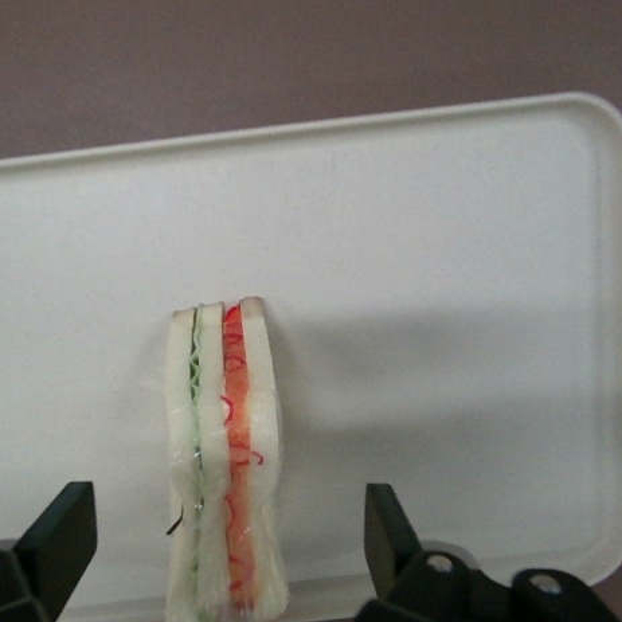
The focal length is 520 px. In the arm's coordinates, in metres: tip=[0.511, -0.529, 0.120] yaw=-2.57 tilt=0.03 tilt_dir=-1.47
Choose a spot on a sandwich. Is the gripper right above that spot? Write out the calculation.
Sandwich: at (223, 457)
Where the gripper would land: (240, 441)
Offset right in the image ≈ -0.007 m
Offset up in the image ≈ -0.006 m
Image right, in the arm's axes = (cos(yaw), sin(yaw)) = (cos(-2.57), sin(-2.57)) = (-0.841, -0.541)
Image up, in the arm's axes = (-sin(yaw), cos(yaw)) = (0.541, -0.841)
Move = offset right × image right + offset up × image up = -0.007 × (-0.841, -0.541) + (-0.006) × (0.541, -0.841) = (0.003, 0.009) m
Goal = tip + move = (0.511, -0.529) + (0.003, 0.009) = (0.514, -0.520) m
Length of the move = √(0.003² + 0.009²) = 0.009 m
Lined up (within 0.02 m)? 0.009 < 0.02, so yes
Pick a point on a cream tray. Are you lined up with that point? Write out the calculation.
Cream tray: at (456, 282)
Where the gripper would land: (240, 441)
Offset right in the image ≈ 0.111 m
Offset up in the image ≈ 0.060 m
Image right, in the arm's axes = (cos(yaw), sin(yaw)) = (cos(-2.57), sin(-2.57)) = (-0.841, -0.541)
Image up, in the arm's axes = (-sin(yaw), cos(yaw)) = (0.541, -0.841)
Move = offset right × image right + offset up × image up = 0.111 × (-0.841, -0.541) + 0.060 × (0.541, -0.841) = (-0.061, -0.111) m
Goal = tip + move = (0.511, -0.529) + (-0.061, -0.111) = (0.450, -0.640) m
Length of the move = √((-0.061)² + (-0.111)²) = 0.127 m
Lined up (within 0.02 m)? 0.127 ≥ 0.02, so no
